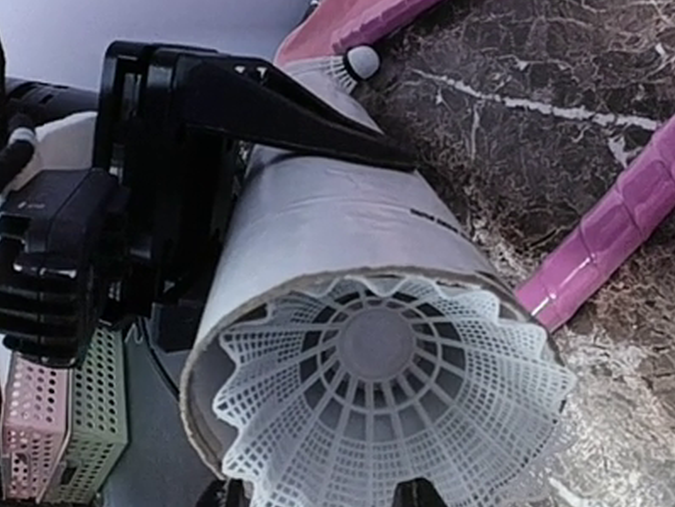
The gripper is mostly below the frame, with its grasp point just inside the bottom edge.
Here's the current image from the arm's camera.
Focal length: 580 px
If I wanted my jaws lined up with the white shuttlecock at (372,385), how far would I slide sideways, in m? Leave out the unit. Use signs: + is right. 0.013
